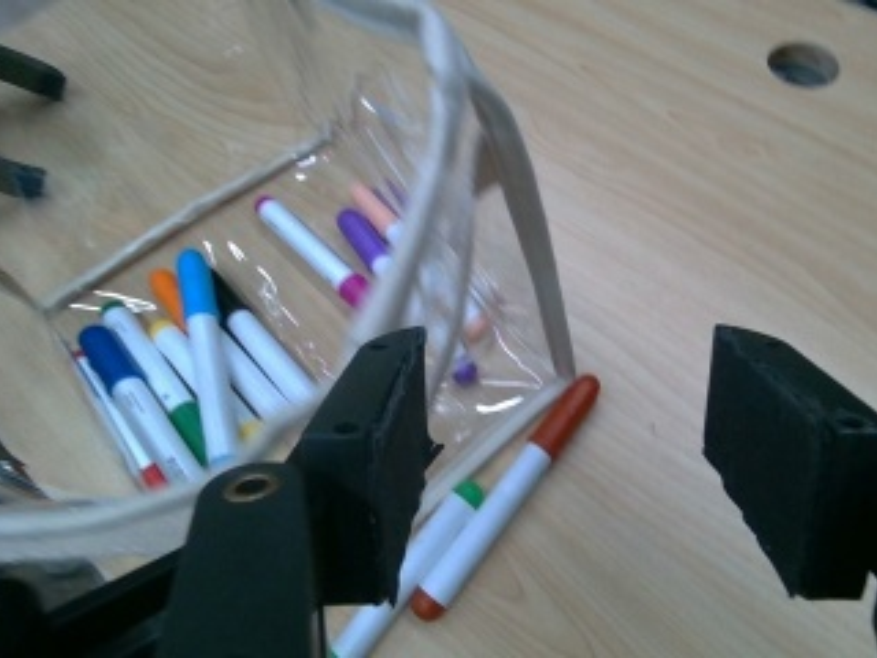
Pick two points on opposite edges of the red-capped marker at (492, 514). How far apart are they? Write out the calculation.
True size ~ 13.2 cm
Endpoints: (420, 614), (592, 376)
Apparent size = sqrt((592 - 420)**2 + (614 - 376)**2) = 294 px
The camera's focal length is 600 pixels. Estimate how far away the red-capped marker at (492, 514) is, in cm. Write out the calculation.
Distance = focal length * true size / apparent size = 600 * 13.2 / 294 = 26.9 cm
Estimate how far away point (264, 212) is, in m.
0.35
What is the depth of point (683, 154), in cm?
38.3
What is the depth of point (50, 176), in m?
0.40
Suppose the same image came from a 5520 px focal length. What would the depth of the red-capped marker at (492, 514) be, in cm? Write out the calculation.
Distance = focal length * true size / apparent size = 5520 * 13.2 / 294 = 247.8 cm
